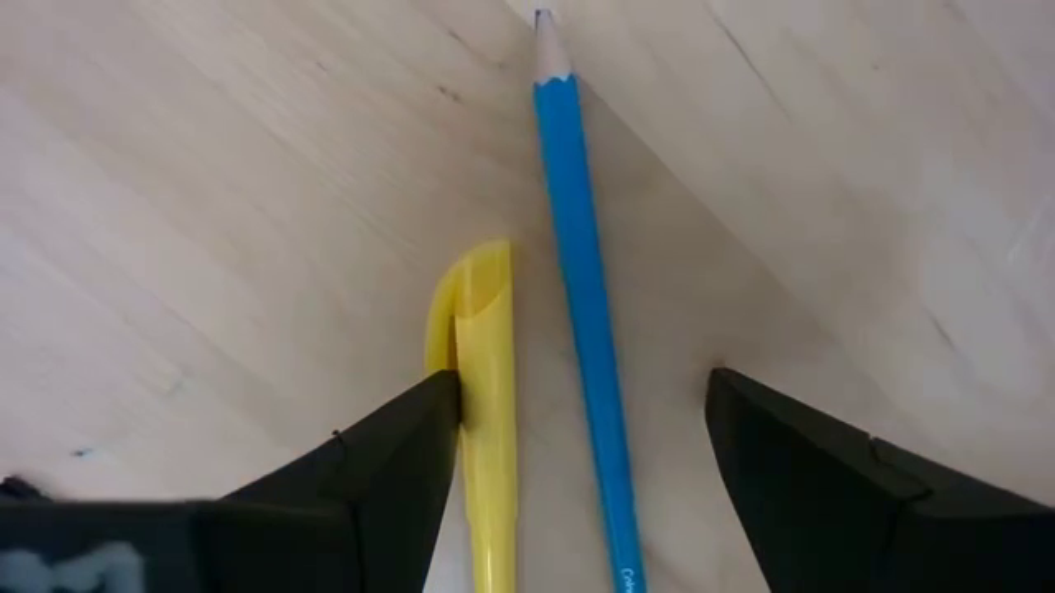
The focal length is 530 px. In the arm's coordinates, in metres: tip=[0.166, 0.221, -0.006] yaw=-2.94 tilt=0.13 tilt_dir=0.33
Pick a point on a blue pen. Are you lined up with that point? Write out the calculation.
Blue pen: pixel (576, 282)
Going straight down, the gripper lands at: (581, 388)
Offset right in the picture ≈ -0.001 m
Offset up in the picture ≈ 0.024 m
Picture right, in the arm's axes = (cos(yaw), sin(yaw)) = (cos(-2.94), sin(-2.94)) = (-0.980, -0.200)
Picture up, in the arm's axes = (-sin(yaw), cos(yaw)) = (0.200, -0.980)
Move = offset right · picture right + offset up · picture up = -0.001 · (-0.980, -0.200) + 0.024 · (0.200, -0.980) = (0.006, -0.023) m
Target = tip + move = (0.166, 0.221) + (0.006, -0.023) = (0.172, 0.198) m
Distance to move = √(0.006² + (-0.023)²) = 0.024 m
Lined up (within 0.02 m)? 0.024 ≥ 0.02, so no
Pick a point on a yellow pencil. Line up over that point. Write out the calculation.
Yellow pencil: pixel (475, 379)
Going straight down, the gripper lands at: (581, 388)
Offset right in the picture ≈ -0.021 m
Offset up in the picture ≈ 0.003 m
Picture right, in the arm's axes = (cos(yaw), sin(yaw)) = (cos(-2.94), sin(-2.94)) = (-0.980, -0.200)
Picture up, in the arm's axes = (-sin(yaw), cos(yaw)) = (0.200, -0.980)
Move = offset right · picture right + offset up · picture up = -0.021 · (-0.980, -0.200) + 0.003 · (0.200, -0.980) = (0.021, 0.001) m
Target = tip + move = (0.166, 0.221) + (0.021, 0.001) = (0.187, 0.222) m
Distance to move = √(0.021² + 0.001²) = 0.021 m
Lined up already (within 0.02 m)? 0.021 ≥ 0.02, so no
